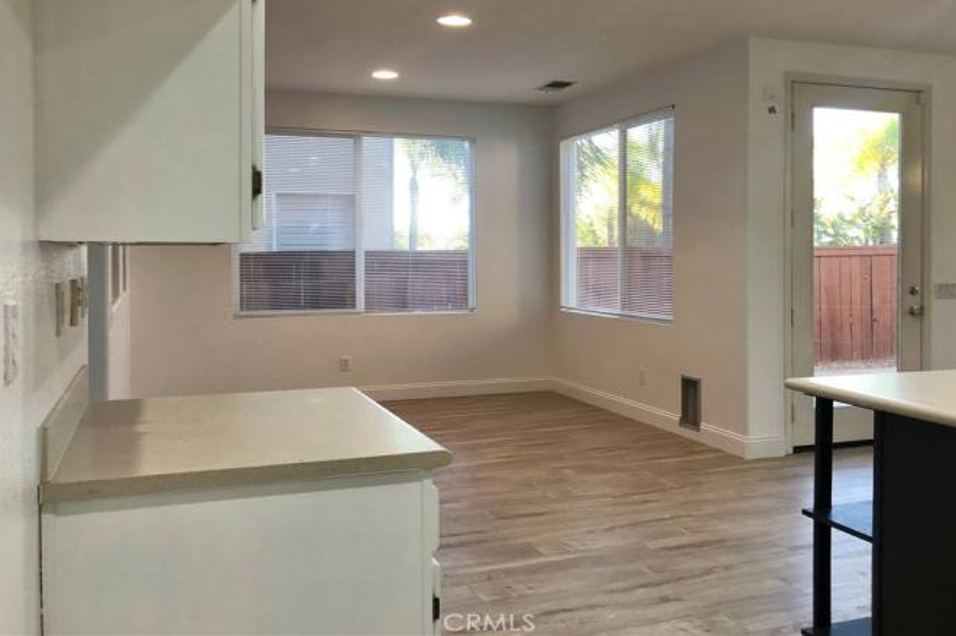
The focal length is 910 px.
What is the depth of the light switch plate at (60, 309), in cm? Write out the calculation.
Edge pixels: (59, 281), (61, 336)
Actual size ≈ 10.4 cm
Size in pixels = √((61 - 59)² + (336 - 281)²) = 55 px
Depth = focal length · actual size / size in pixels = 910 · 10.4 / 55 = 172.1 cm
